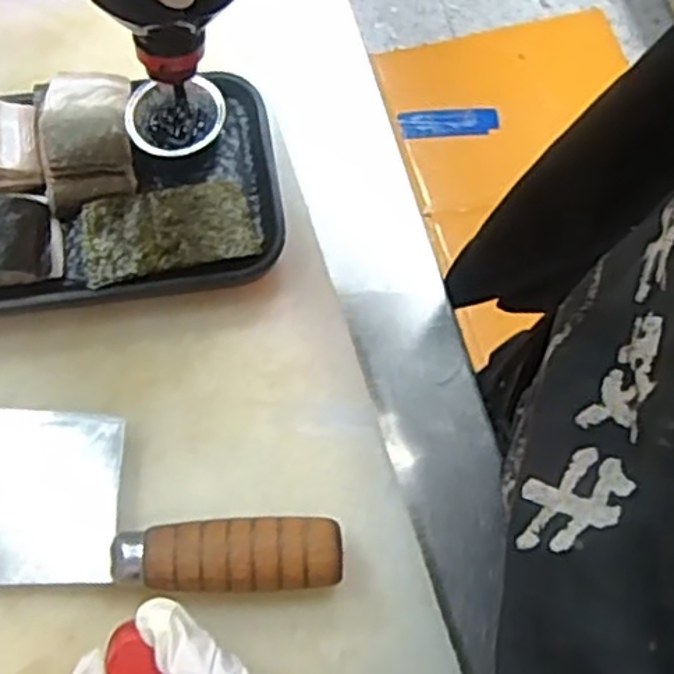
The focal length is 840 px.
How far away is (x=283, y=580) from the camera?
0.378 metres

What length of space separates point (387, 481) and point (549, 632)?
0.213 m

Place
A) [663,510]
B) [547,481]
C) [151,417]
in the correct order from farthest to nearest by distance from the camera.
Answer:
[151,417], [547,481], [663,510]

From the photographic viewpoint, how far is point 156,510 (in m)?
0.402

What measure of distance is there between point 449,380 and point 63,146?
24.2 centimetres

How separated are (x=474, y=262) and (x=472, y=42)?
4.109ft

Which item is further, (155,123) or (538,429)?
(155,123)

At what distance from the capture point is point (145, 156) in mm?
453

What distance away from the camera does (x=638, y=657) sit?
195 mm

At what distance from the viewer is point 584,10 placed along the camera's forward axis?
164.1 cm

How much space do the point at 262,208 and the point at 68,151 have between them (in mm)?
107

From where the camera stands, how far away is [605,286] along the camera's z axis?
288 millimetres

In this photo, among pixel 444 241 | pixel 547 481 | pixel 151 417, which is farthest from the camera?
pixel 444 241

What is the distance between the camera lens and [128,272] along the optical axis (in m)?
0.423

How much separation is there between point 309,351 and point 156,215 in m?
0.109

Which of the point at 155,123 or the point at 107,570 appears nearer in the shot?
the point at 107,570

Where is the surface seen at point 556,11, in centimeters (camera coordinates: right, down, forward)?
(42.4, -63.3, 165.1)

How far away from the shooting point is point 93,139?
429mm

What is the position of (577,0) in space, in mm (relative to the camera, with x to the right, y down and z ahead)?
(464, -655, 1653)

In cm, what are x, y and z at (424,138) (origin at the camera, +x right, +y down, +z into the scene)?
(15.3, -35.3, 149.6)

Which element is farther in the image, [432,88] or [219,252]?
[432,88]

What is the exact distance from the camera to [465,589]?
0.428 meters

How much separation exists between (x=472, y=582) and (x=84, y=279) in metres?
0.250
